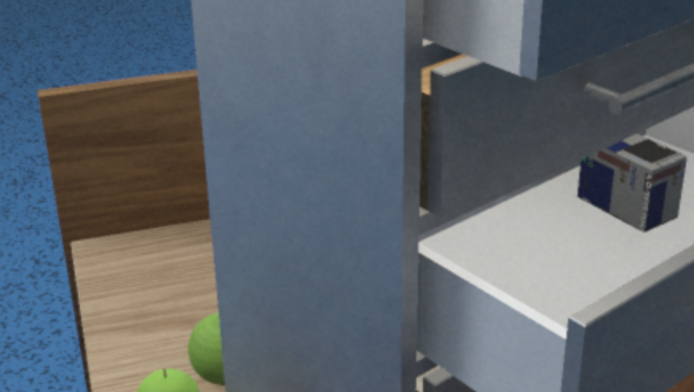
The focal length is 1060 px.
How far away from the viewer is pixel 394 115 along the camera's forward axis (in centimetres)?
62.7

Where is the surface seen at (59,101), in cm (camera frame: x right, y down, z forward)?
(-33.7, -11.2, 123.1)

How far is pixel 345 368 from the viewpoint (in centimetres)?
77.0

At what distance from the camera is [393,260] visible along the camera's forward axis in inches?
26.70

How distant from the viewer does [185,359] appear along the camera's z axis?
3.657ft

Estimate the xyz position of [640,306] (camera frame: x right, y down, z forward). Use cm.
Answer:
(17.1, 6.4, 62.5)

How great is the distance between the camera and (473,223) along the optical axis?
87.2 cm

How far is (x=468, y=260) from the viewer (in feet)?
2.705

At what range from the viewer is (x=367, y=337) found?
0.732m

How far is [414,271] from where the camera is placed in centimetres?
68.2

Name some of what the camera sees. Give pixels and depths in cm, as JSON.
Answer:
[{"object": "box", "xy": [634, 182], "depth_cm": 84.7}]
